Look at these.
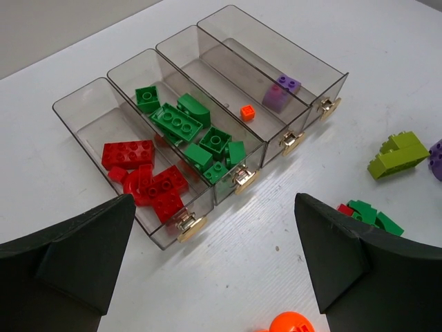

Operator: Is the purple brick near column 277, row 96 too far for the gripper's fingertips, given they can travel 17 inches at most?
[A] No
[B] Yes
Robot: [A] No
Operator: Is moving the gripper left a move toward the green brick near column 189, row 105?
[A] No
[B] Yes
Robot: [B] Yes
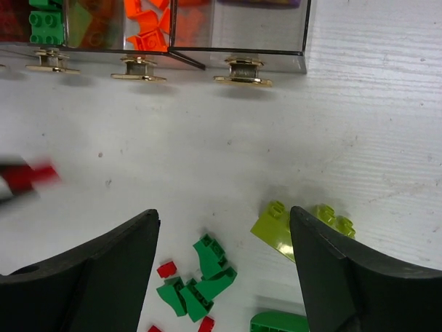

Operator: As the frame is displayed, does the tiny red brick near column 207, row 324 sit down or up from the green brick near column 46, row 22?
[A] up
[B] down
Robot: [B] down
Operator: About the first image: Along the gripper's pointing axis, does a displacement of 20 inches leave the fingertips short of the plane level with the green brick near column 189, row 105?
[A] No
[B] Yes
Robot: [A] No
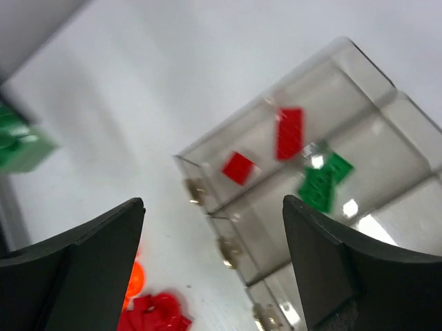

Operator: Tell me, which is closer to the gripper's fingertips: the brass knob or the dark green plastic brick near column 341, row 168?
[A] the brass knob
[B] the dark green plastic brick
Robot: [A] the brass knob
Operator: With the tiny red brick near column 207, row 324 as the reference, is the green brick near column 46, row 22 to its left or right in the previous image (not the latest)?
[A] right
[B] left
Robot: [B] left
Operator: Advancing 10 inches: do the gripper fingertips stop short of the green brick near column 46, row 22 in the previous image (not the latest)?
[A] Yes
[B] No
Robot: [B] No
